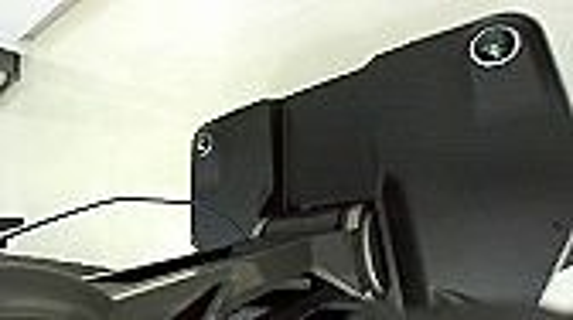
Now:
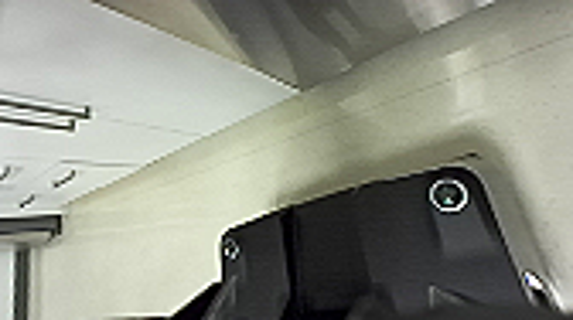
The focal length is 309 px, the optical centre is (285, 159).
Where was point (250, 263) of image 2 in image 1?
[227, 158]
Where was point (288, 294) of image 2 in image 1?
[271, 188]
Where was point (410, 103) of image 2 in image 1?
out of view
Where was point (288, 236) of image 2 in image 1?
[275, 126]
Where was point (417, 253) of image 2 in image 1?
[443, 121]
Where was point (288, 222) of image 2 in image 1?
[276, 112]
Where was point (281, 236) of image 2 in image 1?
[267, 124]
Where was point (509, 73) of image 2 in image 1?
out of view
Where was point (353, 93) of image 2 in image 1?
out of view
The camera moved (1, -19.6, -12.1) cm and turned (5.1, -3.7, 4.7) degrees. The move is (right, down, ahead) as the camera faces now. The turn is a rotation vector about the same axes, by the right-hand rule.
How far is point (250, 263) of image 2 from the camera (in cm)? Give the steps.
Match in image 1: (227, 158)
Lens distortion: small
With the camera's turn undone = (227, 158) rotated by (-5.1, 3.7, -4.7) degrees = (248, 189)
Parallax in y = 189 − 263 = -74 px
Pixels from centre = 189 − 159 = 30 px
Depth = (focal length × move down − pixels from centre × move ahead) ÷ parallax = (309 × (-19.6) − 30 × (-12.1)) ÷ (-74) = (-6056.4 − (-363)) ÷ (-74) = -5693.4 ÷ (-74) = 76.9 cm
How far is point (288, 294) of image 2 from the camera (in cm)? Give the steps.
Match in image 1: (271, 188)
Lens distortion: small
With the camera's turn undone = (271, 188) rotated by (-5.1, 3.7, -4.7) degrees = (294, 216)
Parallax in y = 216 − 294 = -78 px
Pixels from centre = 216 − 159 = 57 px
Depth = (focal length × move down − pixels from centre × move ahead) ÷ parallax = (309 × (-19.6) − 57 × (-12.1)) ÷ (-78) = (-6056.4 − (-689.7)) ÷ (-78) = -5366.7 ÷ (-78) = 68.8 cm
